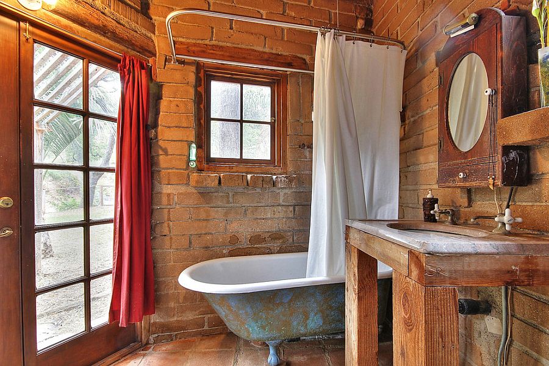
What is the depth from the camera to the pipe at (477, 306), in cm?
105.4
